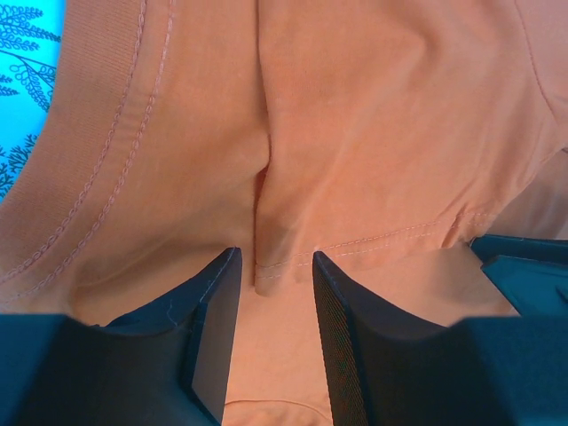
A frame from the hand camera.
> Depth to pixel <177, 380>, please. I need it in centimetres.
6.2
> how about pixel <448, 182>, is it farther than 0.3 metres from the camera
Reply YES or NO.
NO.
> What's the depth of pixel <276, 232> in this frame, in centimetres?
16.0
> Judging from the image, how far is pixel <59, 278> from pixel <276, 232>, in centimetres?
9.1
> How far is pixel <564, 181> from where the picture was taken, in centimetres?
23.3
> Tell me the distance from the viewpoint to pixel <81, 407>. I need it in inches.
1.5
